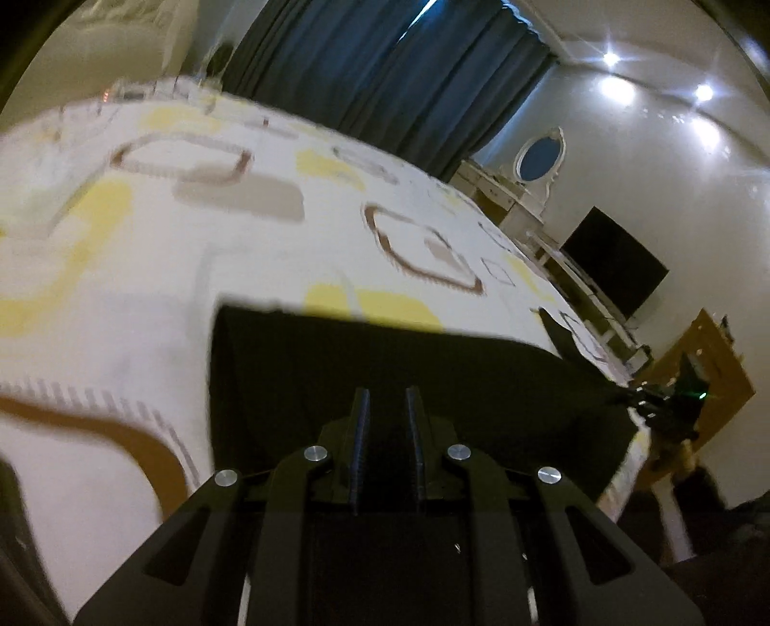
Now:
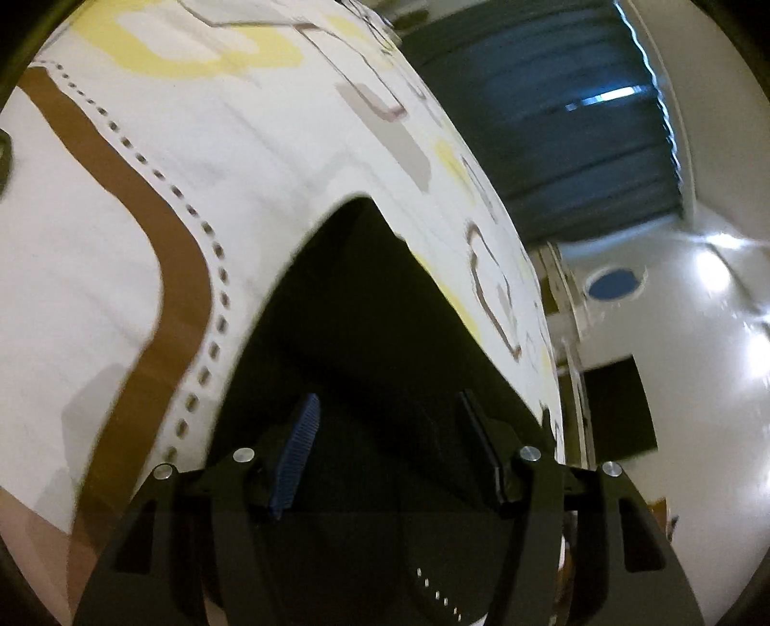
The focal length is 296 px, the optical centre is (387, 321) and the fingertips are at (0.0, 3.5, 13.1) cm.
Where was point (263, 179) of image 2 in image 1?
[158, 338]
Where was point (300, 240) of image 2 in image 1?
[205, 365]
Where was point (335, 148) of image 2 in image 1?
[198, 254]
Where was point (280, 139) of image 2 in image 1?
[151, 291]
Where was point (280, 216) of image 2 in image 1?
[184, 358]
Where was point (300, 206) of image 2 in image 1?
[194, 335]
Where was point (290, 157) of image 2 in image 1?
[166, 299]
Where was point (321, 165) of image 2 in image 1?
[193, 281]
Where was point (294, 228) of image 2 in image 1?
[199, 357]
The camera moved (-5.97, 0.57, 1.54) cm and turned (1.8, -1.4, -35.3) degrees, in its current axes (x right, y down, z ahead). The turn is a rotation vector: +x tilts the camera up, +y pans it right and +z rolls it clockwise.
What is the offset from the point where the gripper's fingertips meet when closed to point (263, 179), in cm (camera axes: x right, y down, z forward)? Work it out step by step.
Match in image 1: (158, 338)
Lens distortion: too large to triangulate
Depth ~ 13.8 cm
Right of the camera ~ -6.8 cm
Down from the camera ~ -7.7 cm
Offset = (right, down, depth) - fingertips = (-6.8, -7.7, 13.8) - (0.0, 3.5, 13.1) = (-6.8, -11.2, 0.7) cm
Between the fingers? no
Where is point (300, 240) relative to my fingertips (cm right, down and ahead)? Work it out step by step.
Match in image 1: (205, 365)
Lens distortion: too large to triangulate
Depth ~ 15.2 cm
Right of the camera ~ -4.8 cm
Down from the camera ~ -4.4 cm
Offset = (right, down, depth) - fingertips = (-4.8, -4.4, 15.2) - (0.0, 3.5, 13.1) = (-4.8, -7.9, 2.1) cm
Between the fingers? no
